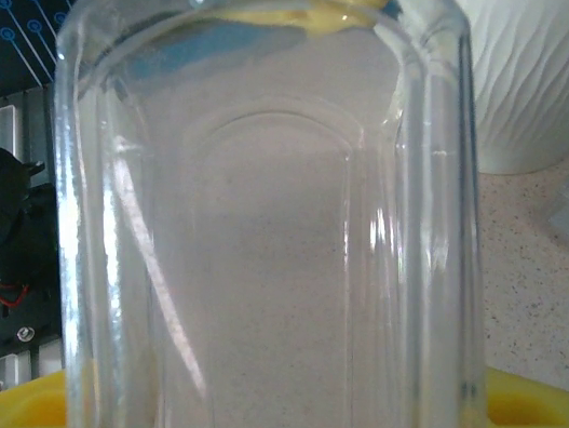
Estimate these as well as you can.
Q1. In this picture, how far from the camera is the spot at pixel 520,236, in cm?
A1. ~42.4 cm.

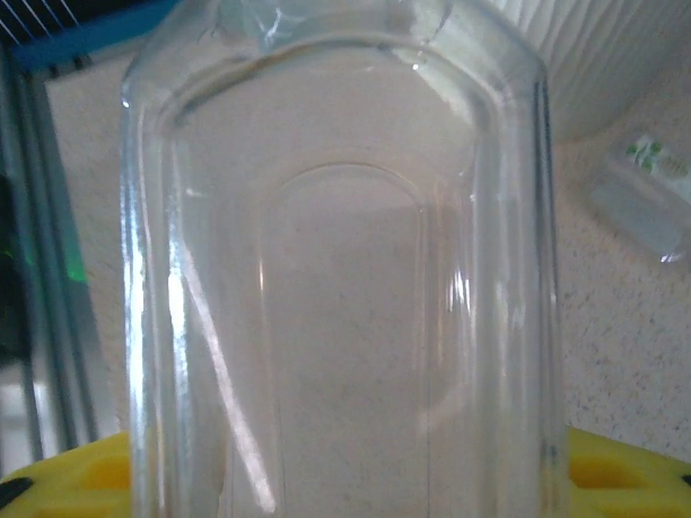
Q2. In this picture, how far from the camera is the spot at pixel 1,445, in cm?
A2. ~32.2 cm.

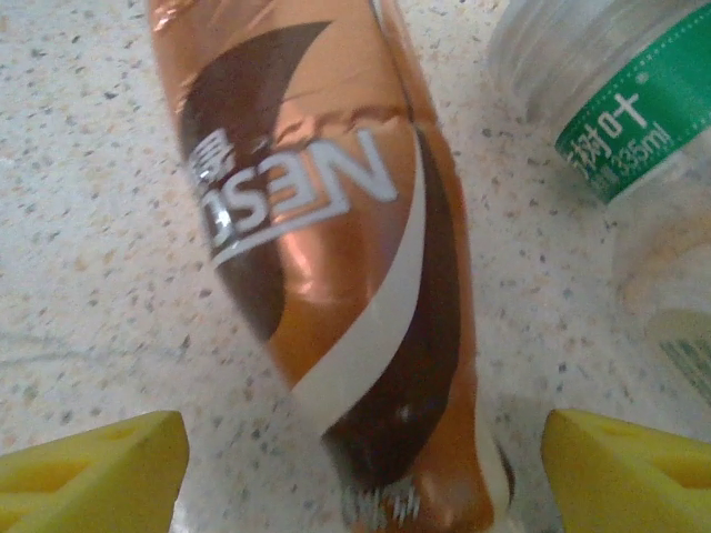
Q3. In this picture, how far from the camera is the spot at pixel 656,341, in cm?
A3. ~9.7 cm.

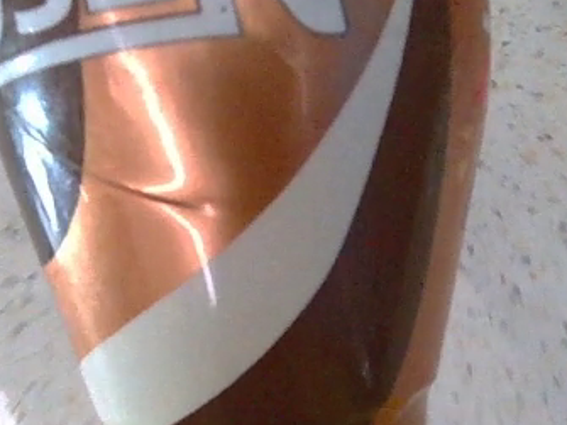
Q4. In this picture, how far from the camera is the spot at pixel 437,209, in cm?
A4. ~6.2 cm.

